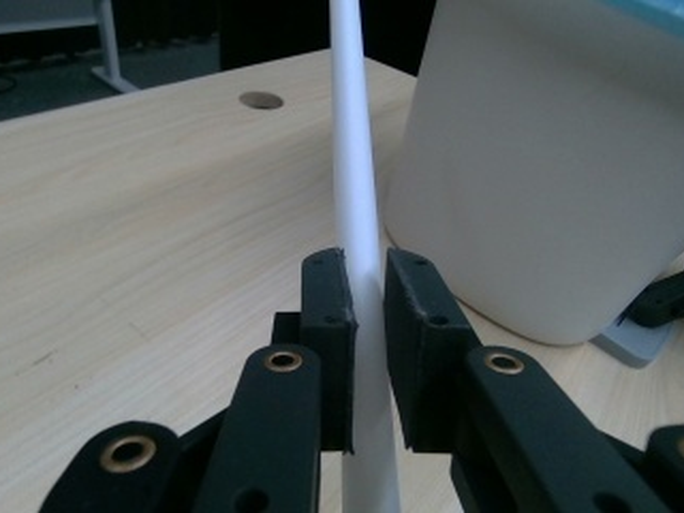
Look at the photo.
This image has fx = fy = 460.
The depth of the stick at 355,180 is 12.2 centimeters.
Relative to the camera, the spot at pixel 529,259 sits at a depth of 27.2 centimeters.
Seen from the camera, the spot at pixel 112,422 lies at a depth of 21.1 centimeters.
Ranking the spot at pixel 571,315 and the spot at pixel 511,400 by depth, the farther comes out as the spot at pixel 571,315.
